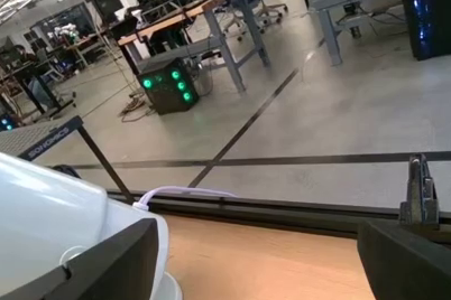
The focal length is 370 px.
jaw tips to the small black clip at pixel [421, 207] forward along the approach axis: 5.5 in
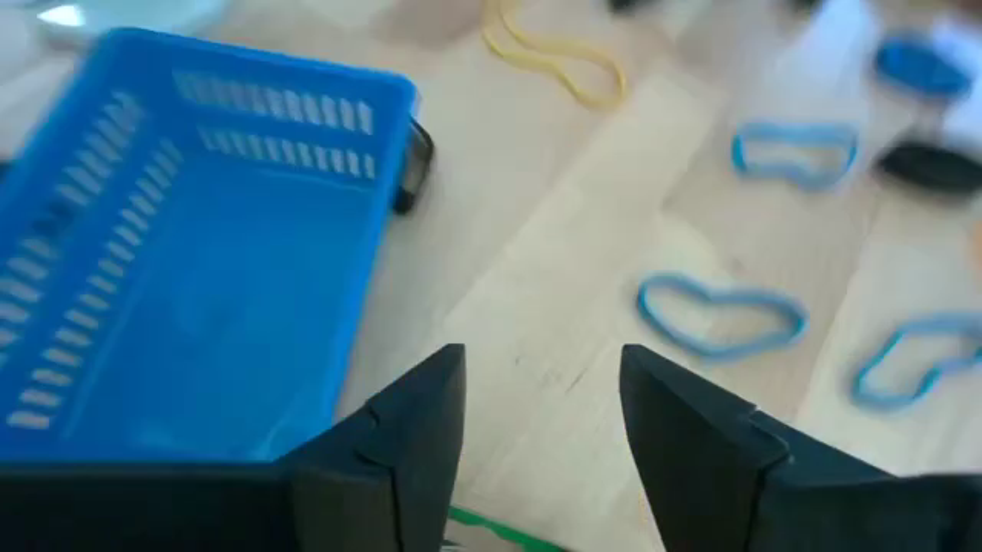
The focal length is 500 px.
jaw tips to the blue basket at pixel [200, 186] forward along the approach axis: 4.8 in
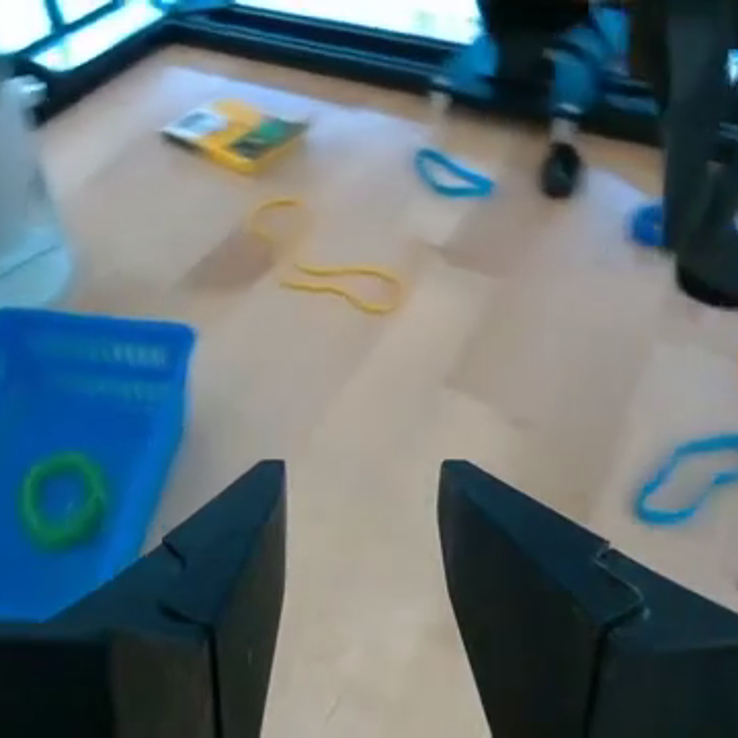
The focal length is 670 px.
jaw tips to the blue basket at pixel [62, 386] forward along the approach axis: 9.7 in
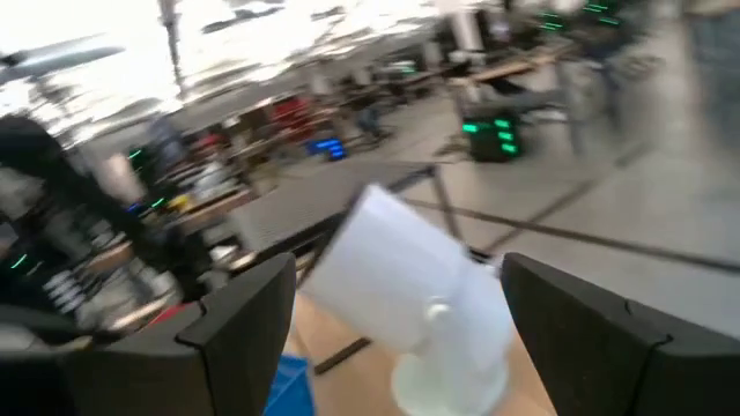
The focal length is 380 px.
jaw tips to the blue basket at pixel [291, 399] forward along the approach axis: 5.7 in
